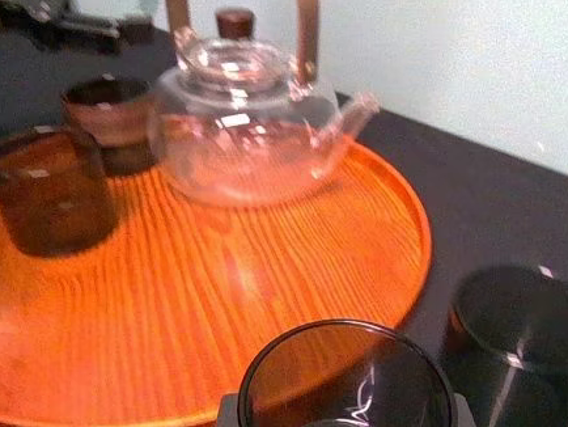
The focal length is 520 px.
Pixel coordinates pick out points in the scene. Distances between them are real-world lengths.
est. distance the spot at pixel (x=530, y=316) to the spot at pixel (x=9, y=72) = 647 millimeters.
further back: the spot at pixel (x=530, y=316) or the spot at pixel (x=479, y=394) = The spot at pixel (x=530, y=316).
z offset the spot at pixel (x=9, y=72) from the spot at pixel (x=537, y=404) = 467 millimeters.
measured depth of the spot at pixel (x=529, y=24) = 422 millimeters.
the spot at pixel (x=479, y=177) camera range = 424 millimeters.
